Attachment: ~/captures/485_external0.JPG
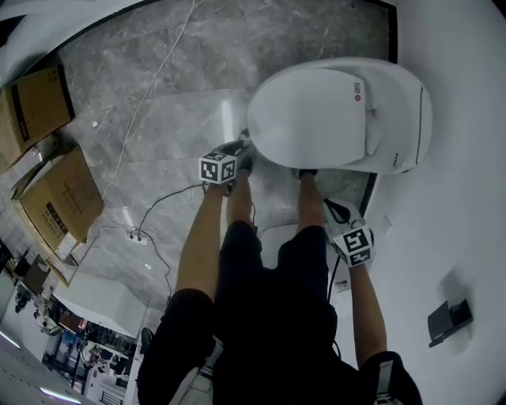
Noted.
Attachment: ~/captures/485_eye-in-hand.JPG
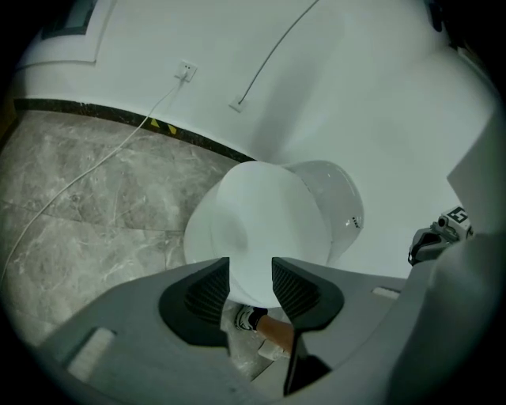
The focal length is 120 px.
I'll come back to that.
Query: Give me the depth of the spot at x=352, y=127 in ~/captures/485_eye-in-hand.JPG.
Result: 61.6cm.
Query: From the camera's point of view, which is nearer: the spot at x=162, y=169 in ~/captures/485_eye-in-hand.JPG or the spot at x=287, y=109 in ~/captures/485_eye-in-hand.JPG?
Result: The spot at x=162, y=169 in ~/captures/485_eye-in-hand.JPG.
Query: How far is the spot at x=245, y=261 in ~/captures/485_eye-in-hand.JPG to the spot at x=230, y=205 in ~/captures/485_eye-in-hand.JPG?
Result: 9.1cm.
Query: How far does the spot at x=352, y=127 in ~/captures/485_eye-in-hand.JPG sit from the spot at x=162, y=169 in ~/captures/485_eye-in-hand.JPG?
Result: 123.0cm.
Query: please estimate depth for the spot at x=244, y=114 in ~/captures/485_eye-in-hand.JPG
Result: 66.7cm.
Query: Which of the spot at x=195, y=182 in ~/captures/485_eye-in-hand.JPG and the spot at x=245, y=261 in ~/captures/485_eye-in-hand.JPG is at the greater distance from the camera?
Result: The spot at x=195, y=182 in ~/captures/485_eye-in-hand.JPG.
